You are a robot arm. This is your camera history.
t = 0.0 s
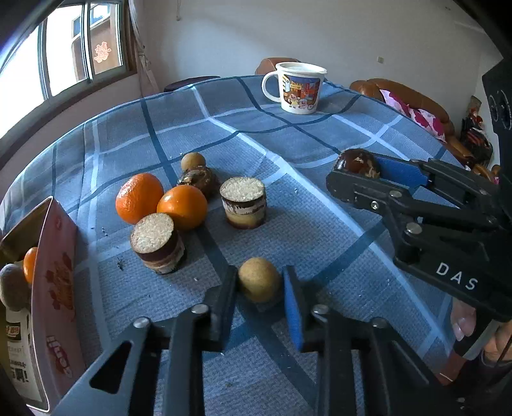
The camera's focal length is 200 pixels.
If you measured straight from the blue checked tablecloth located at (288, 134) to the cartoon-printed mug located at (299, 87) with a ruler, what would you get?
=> Approximately 11.9cm.
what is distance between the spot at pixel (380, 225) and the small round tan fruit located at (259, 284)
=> Approximately 12.4cm.
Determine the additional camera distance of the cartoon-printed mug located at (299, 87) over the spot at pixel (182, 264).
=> Approximately 15.4cm.
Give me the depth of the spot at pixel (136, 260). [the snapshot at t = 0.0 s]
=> Approximately 12.9cm.
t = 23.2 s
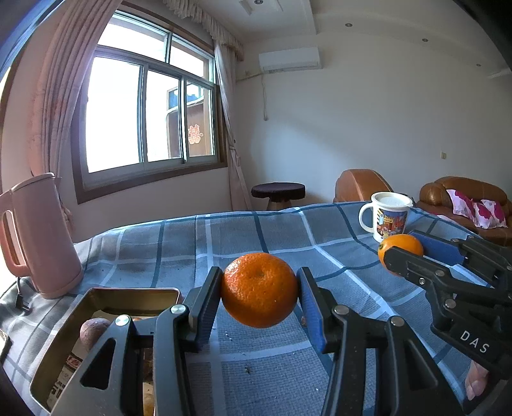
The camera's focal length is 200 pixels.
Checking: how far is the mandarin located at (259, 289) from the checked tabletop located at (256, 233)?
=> Approximately 30.0cm.
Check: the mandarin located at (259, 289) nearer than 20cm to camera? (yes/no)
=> Yes.
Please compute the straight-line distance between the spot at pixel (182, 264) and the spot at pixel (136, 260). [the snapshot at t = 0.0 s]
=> Approximately 3.9cm.
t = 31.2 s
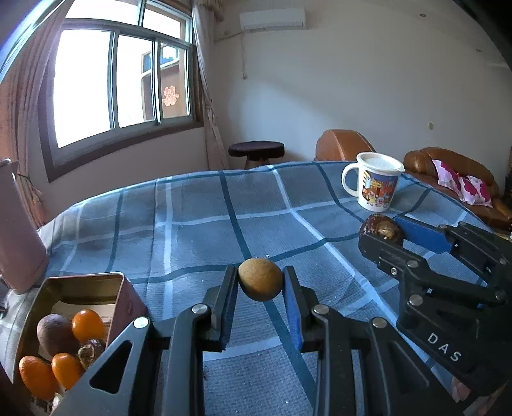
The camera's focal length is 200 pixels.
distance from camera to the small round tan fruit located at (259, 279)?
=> Approximately 10.4cm.
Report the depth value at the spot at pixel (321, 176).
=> Approximately 38.5cm.
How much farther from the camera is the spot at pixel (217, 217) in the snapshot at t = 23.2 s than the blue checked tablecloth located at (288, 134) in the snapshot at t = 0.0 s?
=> 15.1cm.
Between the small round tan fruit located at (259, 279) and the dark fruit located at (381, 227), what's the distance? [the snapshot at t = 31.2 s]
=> Approximately 9.3cm.
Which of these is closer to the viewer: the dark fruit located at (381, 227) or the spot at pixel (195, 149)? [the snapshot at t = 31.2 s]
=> The dark fruit located at (381, 227).
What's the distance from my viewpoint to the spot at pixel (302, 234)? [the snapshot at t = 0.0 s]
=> Approximately 14.8cm.
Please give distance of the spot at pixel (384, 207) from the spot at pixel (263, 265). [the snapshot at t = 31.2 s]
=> Approximately 33.0cm.
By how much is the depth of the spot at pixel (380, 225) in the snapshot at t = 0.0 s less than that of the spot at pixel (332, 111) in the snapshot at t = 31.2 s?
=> 181.1cm.
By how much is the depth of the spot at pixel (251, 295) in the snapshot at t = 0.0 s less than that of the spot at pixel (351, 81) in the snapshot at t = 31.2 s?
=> 159.1cm.
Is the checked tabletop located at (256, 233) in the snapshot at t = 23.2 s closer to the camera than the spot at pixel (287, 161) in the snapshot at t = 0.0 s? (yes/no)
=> No.
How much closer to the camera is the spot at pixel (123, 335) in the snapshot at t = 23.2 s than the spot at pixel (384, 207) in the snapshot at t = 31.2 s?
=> 27.3cm.
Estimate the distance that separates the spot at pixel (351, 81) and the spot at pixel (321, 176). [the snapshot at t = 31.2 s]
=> Approximately 225.3cm.
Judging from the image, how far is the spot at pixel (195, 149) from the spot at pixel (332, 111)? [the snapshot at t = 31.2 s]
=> Approximately 168.0cm.
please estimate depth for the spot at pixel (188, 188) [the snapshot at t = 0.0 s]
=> Approximately 13.8cm.
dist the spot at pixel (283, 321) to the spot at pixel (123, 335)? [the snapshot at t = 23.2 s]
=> Approximately 18.8cm.
